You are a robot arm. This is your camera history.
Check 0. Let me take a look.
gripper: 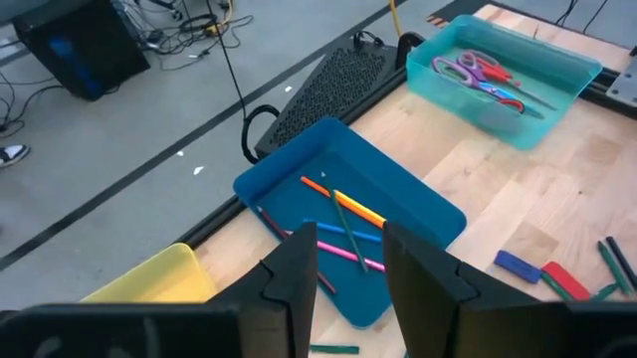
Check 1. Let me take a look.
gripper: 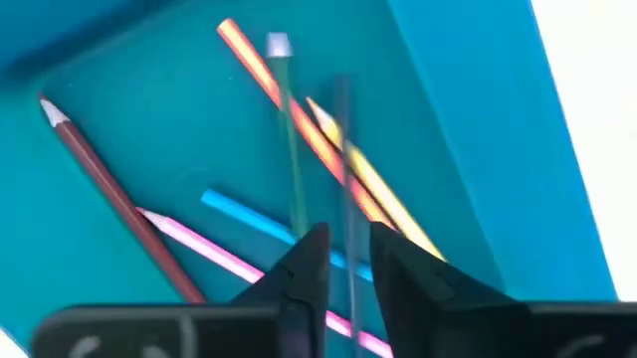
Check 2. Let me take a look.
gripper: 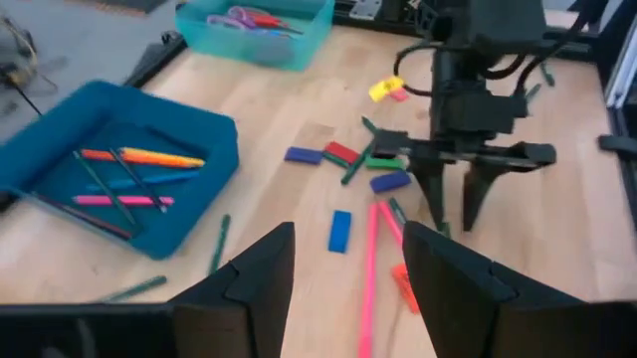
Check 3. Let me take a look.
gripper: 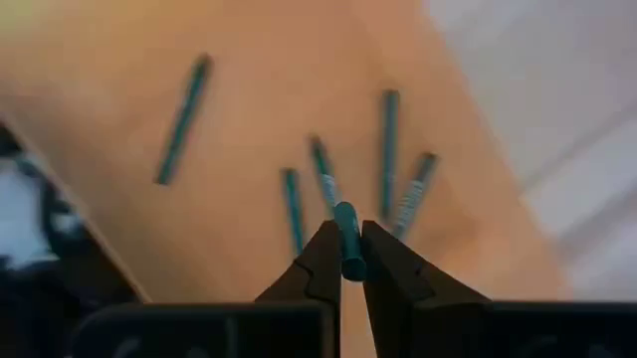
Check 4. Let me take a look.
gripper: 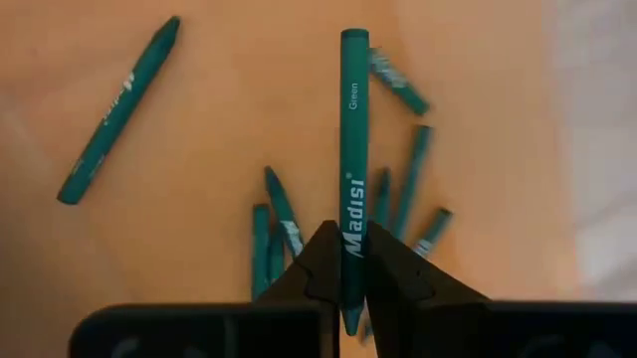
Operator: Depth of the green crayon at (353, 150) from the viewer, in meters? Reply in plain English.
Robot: From the lens, the green crayon at (353, 150) is about 0.09 meters away.
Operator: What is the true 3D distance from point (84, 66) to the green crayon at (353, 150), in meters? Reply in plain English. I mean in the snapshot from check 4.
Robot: The real-world distance between point (84, 66) and the green crayon at (353, 150) is approximately 0.12 meters.
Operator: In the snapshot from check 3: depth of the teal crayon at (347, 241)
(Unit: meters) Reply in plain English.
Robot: The teal crayon at (347, 241) appears at a camera distance of 0.10 meters.
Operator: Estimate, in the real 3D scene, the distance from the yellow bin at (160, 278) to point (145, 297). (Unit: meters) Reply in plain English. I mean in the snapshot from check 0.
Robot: Going straight from the yellow bin at (160, 278) to point (145, 297) covers 0.04 meters.
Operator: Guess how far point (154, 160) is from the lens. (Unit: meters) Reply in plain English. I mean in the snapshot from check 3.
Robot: The range from the camera to point (154, 160) is 0.21 meters.
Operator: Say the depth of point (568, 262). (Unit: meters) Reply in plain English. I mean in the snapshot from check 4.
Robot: The depth of point (568, 262) is 0.20 meters.
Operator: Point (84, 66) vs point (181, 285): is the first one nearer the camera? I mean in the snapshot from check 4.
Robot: Yes.
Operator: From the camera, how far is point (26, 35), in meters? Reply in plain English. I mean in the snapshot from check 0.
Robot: The estimated depth of point (26, 35) from the camera is 1.67 meters.
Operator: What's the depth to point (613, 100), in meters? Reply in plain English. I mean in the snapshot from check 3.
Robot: The z-distance from the camera to point (613, 100) is 0.21 meters.
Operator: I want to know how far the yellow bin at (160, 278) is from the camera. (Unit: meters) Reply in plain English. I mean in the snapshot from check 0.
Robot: The z-distance from the camera to the yellow bin at (160, 278) is 0.40 meters.
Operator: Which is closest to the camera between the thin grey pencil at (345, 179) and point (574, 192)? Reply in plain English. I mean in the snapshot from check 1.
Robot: From the camera's viewpoint, the closer of the thin grey pencil at (345, 179) and point (574, 192) is point (574, 192).
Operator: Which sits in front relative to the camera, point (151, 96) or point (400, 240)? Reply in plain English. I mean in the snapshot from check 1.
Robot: Comparing point (151, 96) and point (400, 240), the smaller distance from the camera belongs to point (400, 240).
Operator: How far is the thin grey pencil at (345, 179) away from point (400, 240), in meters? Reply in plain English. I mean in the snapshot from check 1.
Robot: A straight line from the thin grey pencil at (345, 179) to point (400, 240) would be 0.07 meters long.
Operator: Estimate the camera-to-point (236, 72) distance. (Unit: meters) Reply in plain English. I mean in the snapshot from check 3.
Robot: Seen from the camera, point (236, 72) lies at a depth of 0.20 meters.
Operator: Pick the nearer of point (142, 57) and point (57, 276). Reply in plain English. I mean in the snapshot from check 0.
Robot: Comparing point (142, 57) with point (57, 276), the nearer to the camera is point (57, 276).
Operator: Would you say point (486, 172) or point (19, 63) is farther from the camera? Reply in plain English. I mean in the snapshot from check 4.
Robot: Out of point (486, 172) and point (19, 63), the one further from the camera is point (486, 172).
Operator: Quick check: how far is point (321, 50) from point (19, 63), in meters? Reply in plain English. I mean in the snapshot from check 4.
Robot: A string stretched from point (321, 50) to point (19, 63) would measure 0.12 meters.
